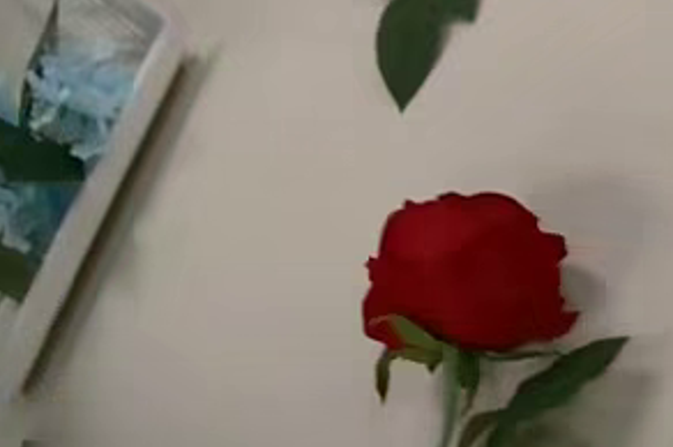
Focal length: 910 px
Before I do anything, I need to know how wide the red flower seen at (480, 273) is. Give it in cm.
roughly 7.5 centimetres
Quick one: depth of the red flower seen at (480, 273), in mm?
roughly 346 millimetres
